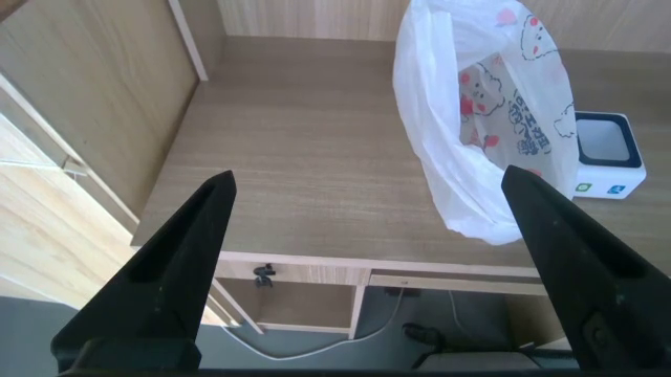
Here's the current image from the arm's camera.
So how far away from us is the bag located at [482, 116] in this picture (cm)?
53.2 cm
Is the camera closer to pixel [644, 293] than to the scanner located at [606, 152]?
yes
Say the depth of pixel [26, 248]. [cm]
58.1 cm
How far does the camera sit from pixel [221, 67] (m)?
0.614 m
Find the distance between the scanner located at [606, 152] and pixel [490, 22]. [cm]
23.2 cm
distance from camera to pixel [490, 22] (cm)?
48.5 cm
